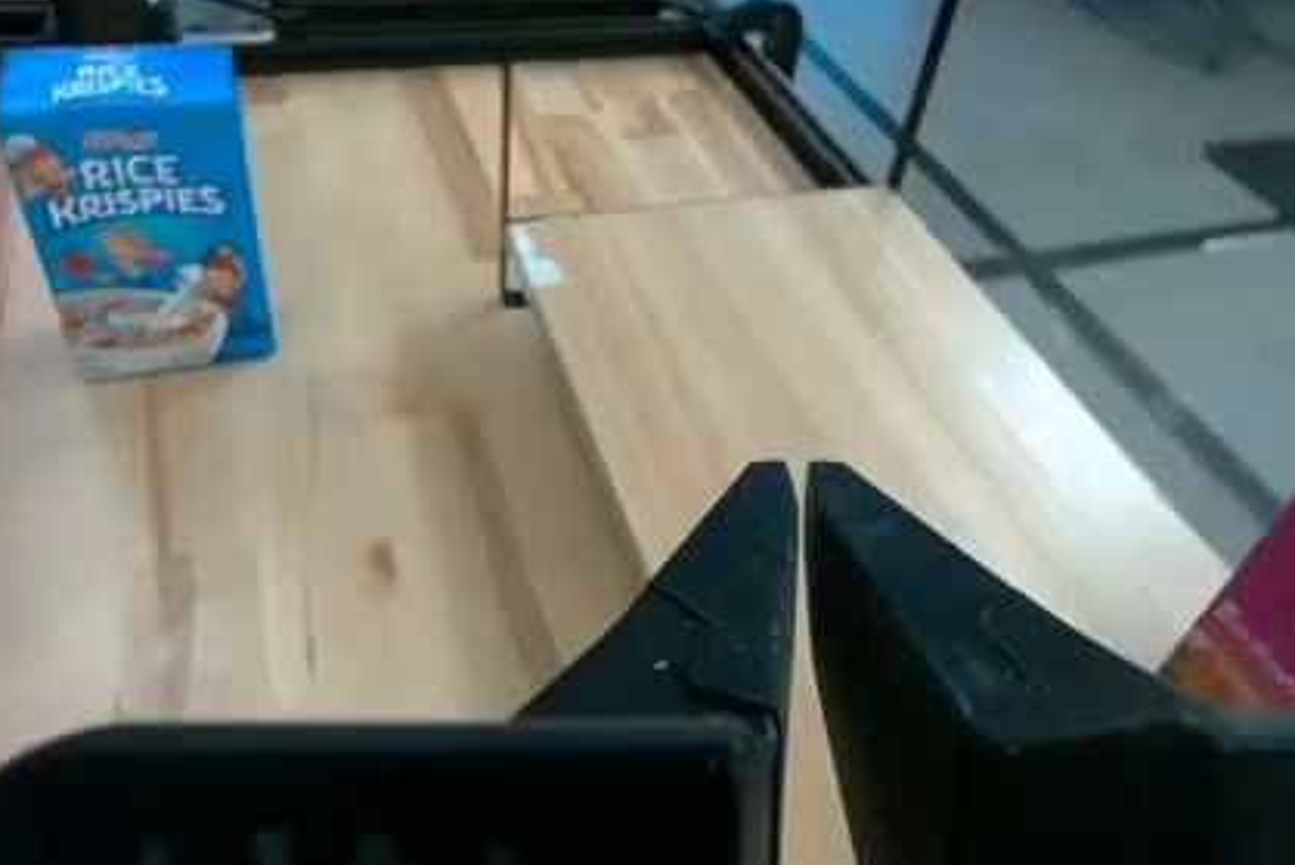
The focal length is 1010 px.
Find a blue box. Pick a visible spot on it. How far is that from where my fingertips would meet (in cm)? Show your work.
Where the fingertips would meet: pixel (818, 517), depth ~ 10.9 cm
Blue box: pixel (113, 116), depth ~ 33.3 cm
Forward = object depth - fingertip depth = 33.3 - 10.9 = 22.4 cm
Right of the fingertips ~ -21.3 cm
Down from the fingertips ~ -9.5 cm
Straight-line distance = sqrt(forward**2 + right**2 + down**2) = sqrt(22.4**2 + (-21.3)**2 + (-9.5)**2) = 32.3 cm
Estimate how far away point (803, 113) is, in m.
0.632
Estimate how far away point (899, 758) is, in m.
0.071
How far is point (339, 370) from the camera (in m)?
0.420
